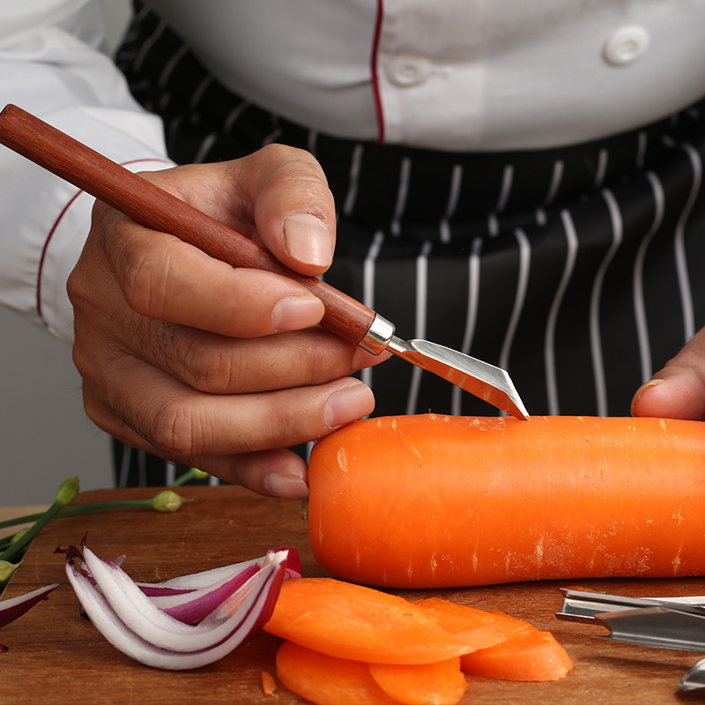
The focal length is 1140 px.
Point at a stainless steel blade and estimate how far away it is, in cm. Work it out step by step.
Location: (463, 373)
Opposite edges: (392, 337), (528, 413)
Span in pixels = √((528 − 392)² + (413 − 337)²) = 156 px
Physical span ≈ 4.3 cm
Distance = focal length × physical span / span in pixels = 1140 × 4.3 / 156 = 31.4 cm
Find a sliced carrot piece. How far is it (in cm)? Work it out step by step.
Location: (359, 624)
Opposite edges: (277, 604), (471, 649)
Span in pixels = √((471 − 277)² + (649 − 604)²) = 199 px
Physical span ≈ 5.0 cm
Distance = focal length × physical span / span in pixels = 1140 × 5.0 / 199 = 28.6 cm
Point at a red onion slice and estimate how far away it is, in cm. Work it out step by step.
Location: (163, 627)
Opposite edges: (84, 608), (269, 617)
Span in pixels = √((269 − 84)² + (617 − 608)²) = 185 px
Physical span ≈ 4.7 cm
Distance = focal length × physical span / span in pixels = 1140 × 4.7 / 185 = 29.0 cm
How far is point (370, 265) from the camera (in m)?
0.430
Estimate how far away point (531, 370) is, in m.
0.460
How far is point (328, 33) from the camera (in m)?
0.404
